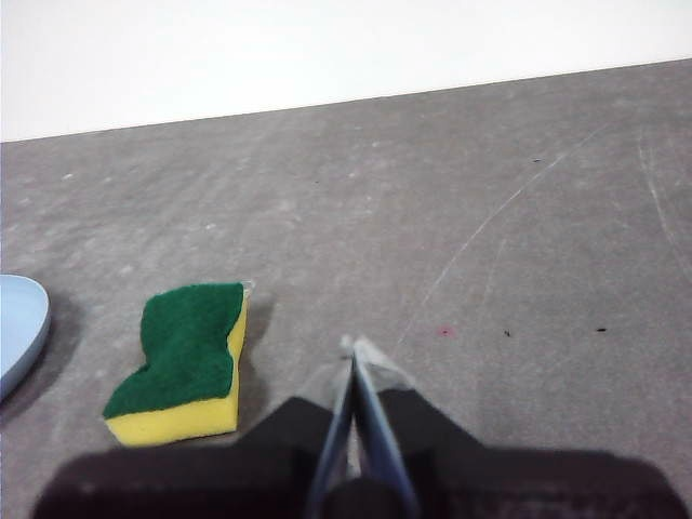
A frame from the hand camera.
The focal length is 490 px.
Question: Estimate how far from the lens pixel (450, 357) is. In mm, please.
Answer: 288 millimeters

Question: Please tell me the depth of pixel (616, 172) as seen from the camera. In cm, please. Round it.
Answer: 44 centimeters

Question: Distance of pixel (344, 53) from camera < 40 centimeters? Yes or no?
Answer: no

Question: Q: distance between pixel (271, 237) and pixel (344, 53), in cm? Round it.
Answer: 41 centimeters

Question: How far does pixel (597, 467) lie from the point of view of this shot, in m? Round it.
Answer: 0.06 meters

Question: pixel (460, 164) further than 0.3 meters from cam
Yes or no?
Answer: yes

